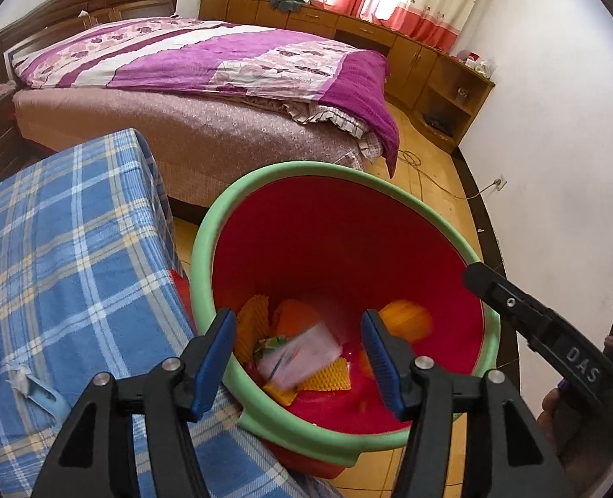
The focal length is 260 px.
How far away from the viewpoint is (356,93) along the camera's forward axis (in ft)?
1.653

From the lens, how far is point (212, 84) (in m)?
0.521

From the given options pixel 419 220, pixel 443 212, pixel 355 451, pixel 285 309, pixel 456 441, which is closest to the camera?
pixel 355 451

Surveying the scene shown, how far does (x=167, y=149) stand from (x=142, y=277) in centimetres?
55.7

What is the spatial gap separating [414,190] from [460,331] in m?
1.324

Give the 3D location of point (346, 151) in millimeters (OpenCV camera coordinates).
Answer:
(87, -210, 521)

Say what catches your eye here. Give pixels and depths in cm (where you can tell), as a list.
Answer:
- plaid-covered table (74, 238)
- red bin (338, 242): 30.6 cm
- blurred white box (300, 357): 32.8 cm

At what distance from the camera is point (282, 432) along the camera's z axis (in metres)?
0.112

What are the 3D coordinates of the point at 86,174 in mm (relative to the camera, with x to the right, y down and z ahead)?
(-244, -82, 199)

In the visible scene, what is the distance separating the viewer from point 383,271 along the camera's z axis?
0.310 metres

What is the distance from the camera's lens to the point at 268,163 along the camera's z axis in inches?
21.69

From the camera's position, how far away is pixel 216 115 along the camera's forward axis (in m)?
0.518

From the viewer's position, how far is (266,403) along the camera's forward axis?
111 mm

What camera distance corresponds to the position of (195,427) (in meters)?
0.113

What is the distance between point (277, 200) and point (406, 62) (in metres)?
2.679

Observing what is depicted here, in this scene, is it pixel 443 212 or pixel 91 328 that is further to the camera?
pixel 443 212

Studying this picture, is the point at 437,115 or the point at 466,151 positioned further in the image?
the point at 437,115

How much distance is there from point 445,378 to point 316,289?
307mm
